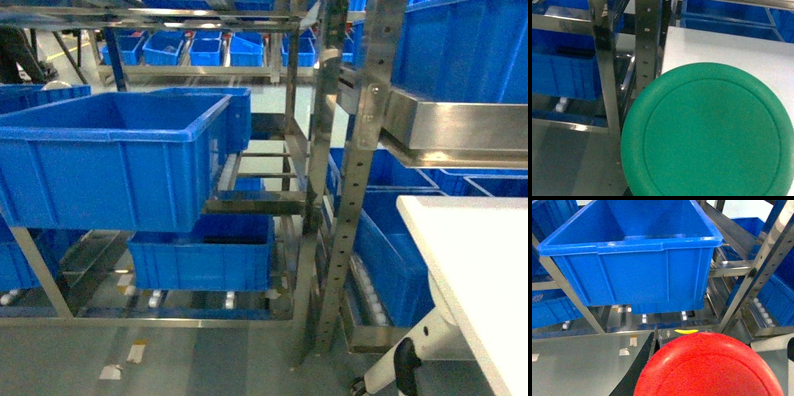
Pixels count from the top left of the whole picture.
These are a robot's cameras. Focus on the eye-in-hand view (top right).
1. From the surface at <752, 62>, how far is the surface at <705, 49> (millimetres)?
74 millimetres
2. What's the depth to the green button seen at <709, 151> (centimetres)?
6.3 centimetres
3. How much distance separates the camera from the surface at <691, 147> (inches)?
2.5 inches
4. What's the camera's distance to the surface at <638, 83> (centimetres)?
72.4 centimetres
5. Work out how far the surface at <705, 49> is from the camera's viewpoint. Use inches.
16.4 inches
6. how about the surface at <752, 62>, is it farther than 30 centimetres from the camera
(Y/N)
Y
